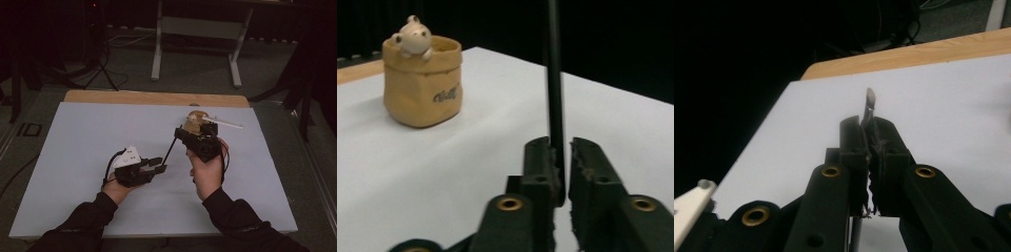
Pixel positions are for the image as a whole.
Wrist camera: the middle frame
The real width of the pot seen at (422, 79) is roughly 7.4 cm.
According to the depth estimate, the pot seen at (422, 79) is 26.6 cm from the camera.
